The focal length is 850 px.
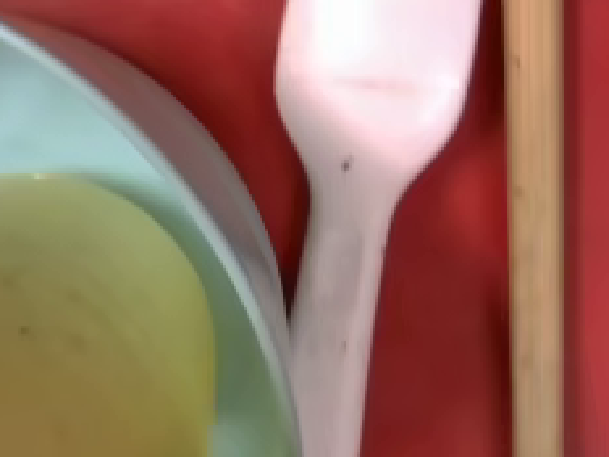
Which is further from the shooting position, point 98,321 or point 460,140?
point 460,140

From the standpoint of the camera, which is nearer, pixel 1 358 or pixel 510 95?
pixel 1 358

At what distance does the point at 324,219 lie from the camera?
131mm

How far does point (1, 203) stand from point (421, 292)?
0.066m

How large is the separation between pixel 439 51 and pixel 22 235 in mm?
60

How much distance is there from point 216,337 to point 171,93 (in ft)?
0.125

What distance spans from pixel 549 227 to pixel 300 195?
1.43 inches

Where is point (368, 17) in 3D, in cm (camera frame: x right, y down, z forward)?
(0.8, -2.8, 11.7)

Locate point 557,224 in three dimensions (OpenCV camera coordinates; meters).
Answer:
(0.035, -0.001, 0.128)

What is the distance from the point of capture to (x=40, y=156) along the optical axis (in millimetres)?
138

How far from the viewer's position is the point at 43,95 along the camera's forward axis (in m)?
0.132

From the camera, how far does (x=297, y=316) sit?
5.43 inches

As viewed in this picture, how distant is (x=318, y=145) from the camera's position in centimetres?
12.5

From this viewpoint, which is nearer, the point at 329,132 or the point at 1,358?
the point at 1,358

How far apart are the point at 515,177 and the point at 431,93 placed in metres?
0.018

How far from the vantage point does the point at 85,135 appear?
134 millimetres

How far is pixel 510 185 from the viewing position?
12.6cm

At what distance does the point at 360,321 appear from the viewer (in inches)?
5.39

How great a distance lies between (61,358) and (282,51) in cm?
5.7

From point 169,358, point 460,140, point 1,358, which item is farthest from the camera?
point 460,140

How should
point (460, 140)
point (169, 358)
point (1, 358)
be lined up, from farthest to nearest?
1. point (460, 140)
2. point (169, 358)
3. point (1, 358)

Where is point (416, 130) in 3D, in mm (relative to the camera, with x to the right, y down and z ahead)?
(15, -14, 121)

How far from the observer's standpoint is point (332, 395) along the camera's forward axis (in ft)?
0.464
